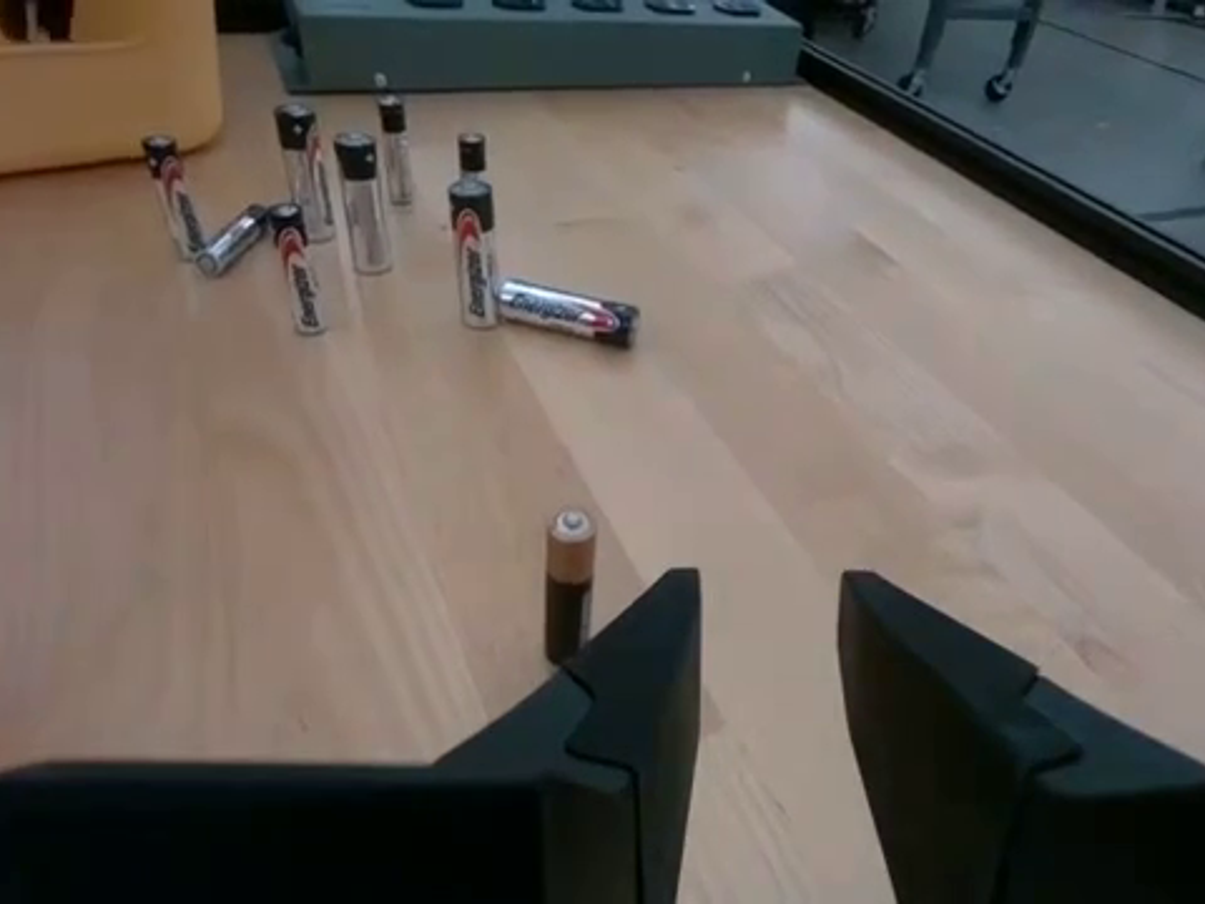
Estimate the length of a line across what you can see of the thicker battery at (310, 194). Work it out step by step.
Physical size ≈ 5.2 cm
Opposite edges: (292, 105), (320, 243)
Size in the image = √((320 - 292)² + (243 - 105)²) = 141 px
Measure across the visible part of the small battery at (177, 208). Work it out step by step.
Physical size ≈ 4.3 cm
Opposite edges: (156, 137), (192, 257)
Size in the image = √((192 - 156)² + (257 - 137)²) = 125 px
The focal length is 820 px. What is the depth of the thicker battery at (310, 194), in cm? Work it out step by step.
Depth = focal length · physical size / size in the image = 820 · 5.2 / 141 = 30.2 cm
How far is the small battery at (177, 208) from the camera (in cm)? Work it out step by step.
Depth = focal length · physical size / size in the image = 820 · 4.3 / 125 = 28.2 cm
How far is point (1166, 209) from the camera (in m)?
2.912
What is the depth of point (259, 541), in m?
0.206
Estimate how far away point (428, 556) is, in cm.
20.9
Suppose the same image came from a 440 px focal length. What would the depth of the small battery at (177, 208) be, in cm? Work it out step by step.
Depth = focal length · physical size / size in the image = 440 · 4.3 / 125 = 15.1 cm
